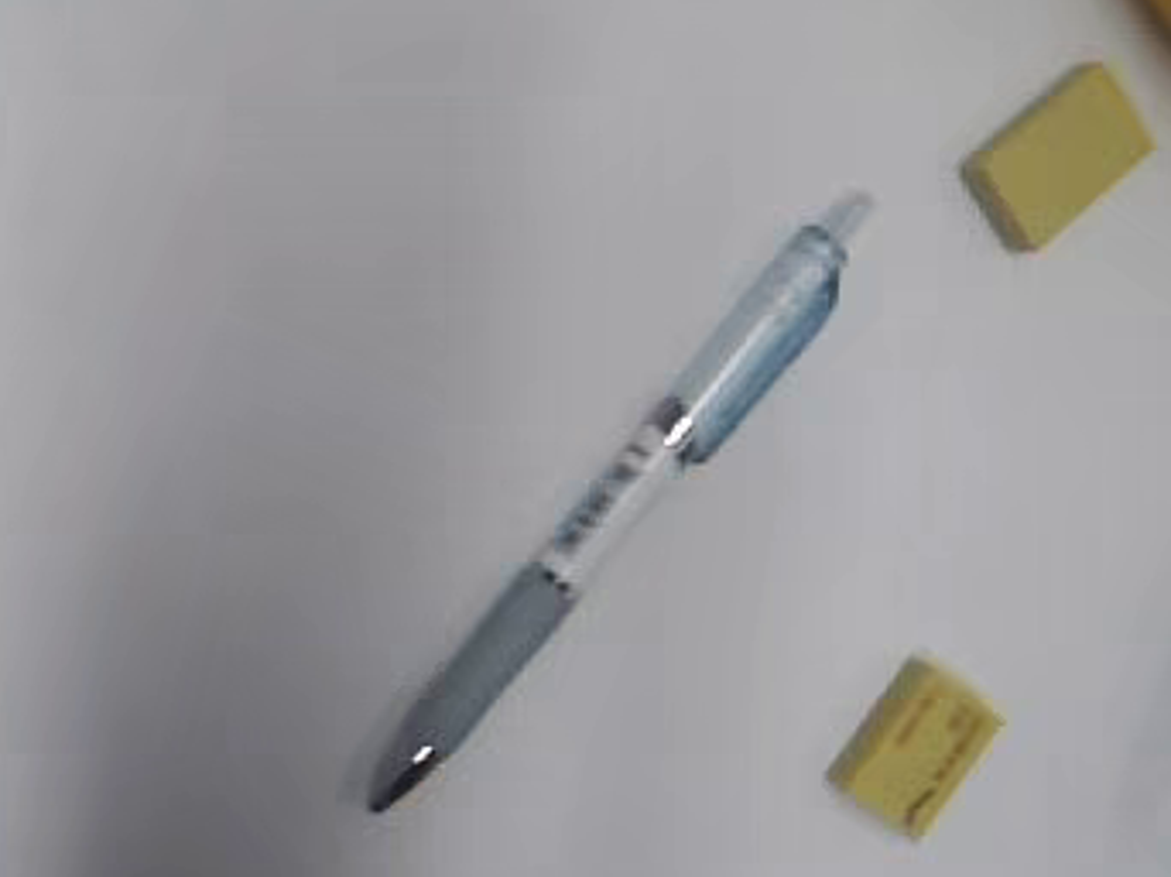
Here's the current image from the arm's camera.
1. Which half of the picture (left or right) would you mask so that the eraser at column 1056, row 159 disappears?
right
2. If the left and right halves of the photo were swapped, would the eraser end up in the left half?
yes
